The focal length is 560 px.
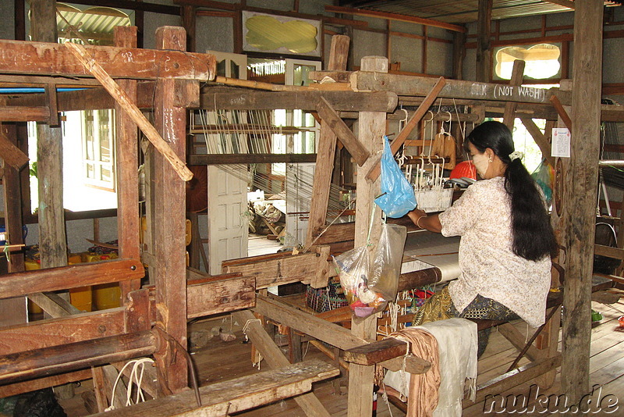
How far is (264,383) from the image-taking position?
2293 mm

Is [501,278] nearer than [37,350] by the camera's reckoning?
No

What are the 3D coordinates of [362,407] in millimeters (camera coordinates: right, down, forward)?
(271, 1068, 3010)

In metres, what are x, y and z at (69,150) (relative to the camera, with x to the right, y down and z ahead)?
(-3.18, -0.76, 7.33)

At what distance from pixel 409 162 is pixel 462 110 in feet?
5.13

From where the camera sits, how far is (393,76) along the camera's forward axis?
306 cm

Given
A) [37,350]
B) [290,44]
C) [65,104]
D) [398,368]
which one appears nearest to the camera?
[37,350]

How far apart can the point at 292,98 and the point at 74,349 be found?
176cm

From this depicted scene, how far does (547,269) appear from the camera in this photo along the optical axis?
3.38m

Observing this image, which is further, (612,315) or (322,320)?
(612,315)

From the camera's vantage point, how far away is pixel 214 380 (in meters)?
4.86

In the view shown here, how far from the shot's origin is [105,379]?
11.0 feet

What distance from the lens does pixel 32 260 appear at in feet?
19.6

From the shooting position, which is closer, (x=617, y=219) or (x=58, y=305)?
(x=58, y=305)

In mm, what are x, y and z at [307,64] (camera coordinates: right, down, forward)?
(-64, -2134, 8297)

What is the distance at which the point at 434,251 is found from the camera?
4105 mm

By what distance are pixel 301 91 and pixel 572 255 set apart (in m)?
2.48

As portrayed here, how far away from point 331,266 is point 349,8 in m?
5.91

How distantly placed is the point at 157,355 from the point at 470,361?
1.91 metres

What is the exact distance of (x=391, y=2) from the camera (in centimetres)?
916

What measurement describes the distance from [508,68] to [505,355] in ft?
21.6

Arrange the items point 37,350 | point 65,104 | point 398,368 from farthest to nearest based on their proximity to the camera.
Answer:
1. point 65,104
2. point 398,368
3. point 37,350

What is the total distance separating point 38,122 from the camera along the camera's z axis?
14.8ft
